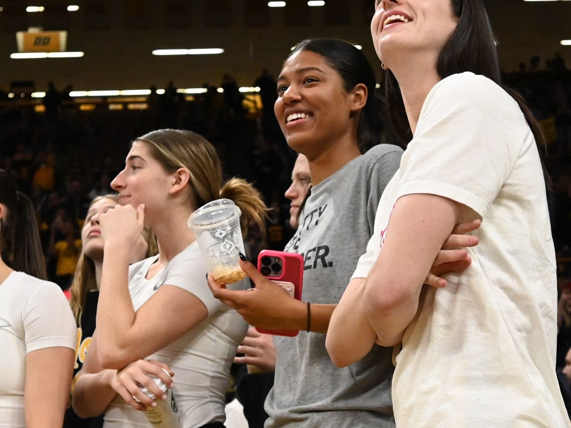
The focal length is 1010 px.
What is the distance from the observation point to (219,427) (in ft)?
8.74

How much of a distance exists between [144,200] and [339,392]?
93 centimetres

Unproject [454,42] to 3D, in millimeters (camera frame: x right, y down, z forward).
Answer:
(324, -328, 1967)

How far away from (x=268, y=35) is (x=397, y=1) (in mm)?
16207

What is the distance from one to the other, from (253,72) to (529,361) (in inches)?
654

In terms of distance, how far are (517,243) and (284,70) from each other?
106 centimetres

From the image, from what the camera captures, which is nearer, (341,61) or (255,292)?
(255,292)

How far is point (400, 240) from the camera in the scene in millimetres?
1673

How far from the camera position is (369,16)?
9.16 feet

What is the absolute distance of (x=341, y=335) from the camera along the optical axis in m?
1.83

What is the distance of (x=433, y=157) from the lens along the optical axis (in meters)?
1.70

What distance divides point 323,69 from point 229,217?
1.99 ft

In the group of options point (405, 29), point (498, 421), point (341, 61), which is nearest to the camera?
point (498, 421)

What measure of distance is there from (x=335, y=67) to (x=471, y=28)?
0.67 meters

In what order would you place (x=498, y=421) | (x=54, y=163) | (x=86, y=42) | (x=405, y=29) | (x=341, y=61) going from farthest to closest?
(x=86, y=42), (x=54, y=163), (x=341, y=61), (x=405, y=29), (x=498, y=421)

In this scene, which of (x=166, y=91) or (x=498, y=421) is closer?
(x=498, y=421)

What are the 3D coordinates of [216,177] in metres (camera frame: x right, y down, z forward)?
(-0.20, -0.11, 2.99)

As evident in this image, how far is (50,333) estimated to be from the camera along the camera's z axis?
8.55 ft

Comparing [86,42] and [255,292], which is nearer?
[255,292]

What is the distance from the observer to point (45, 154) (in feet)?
49.0

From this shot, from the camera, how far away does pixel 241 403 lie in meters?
4.28

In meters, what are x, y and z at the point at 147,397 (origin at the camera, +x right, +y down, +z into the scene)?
(-0.34, 0.44, 2.42)

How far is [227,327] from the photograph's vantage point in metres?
2.74
